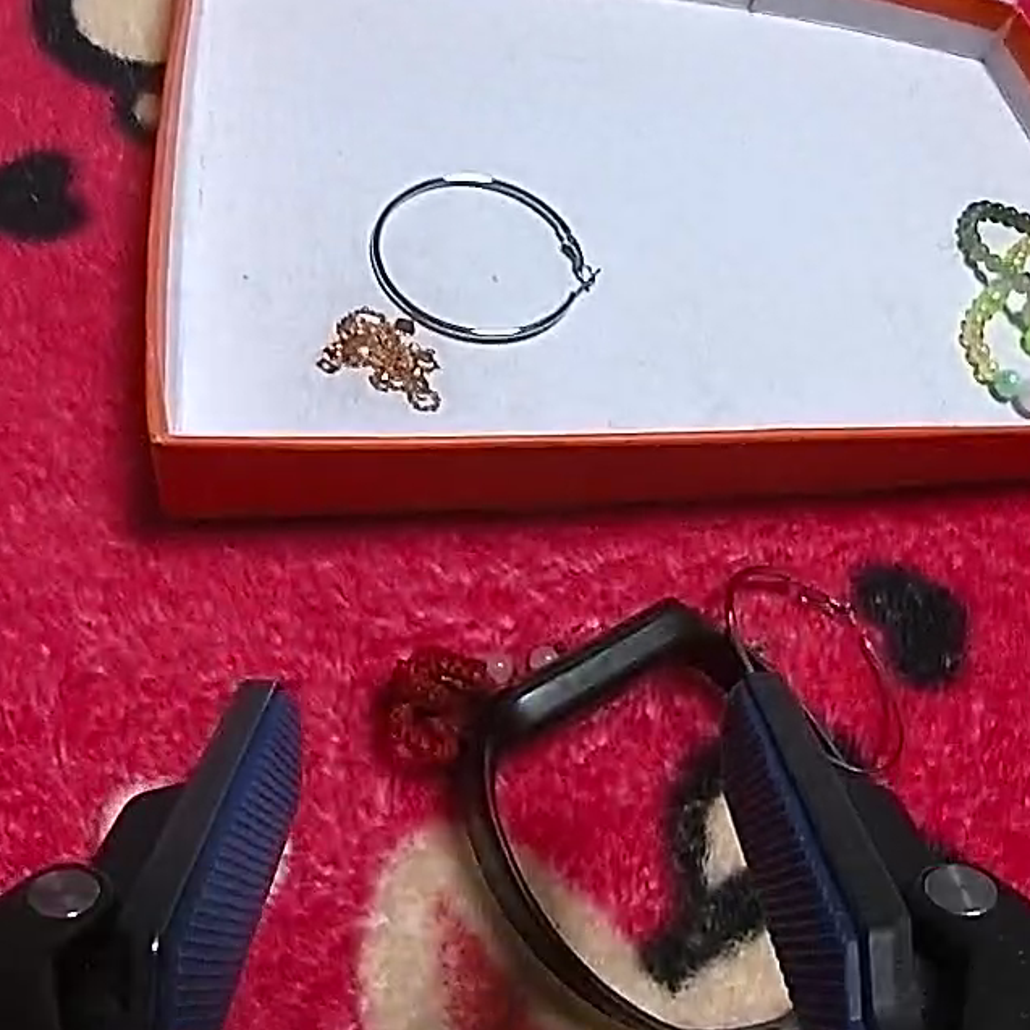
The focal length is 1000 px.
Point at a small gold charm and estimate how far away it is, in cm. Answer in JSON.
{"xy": [367, 346], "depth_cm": 20.9}
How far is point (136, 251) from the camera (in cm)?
21.3
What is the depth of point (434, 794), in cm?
16.6
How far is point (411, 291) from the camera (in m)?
0.219
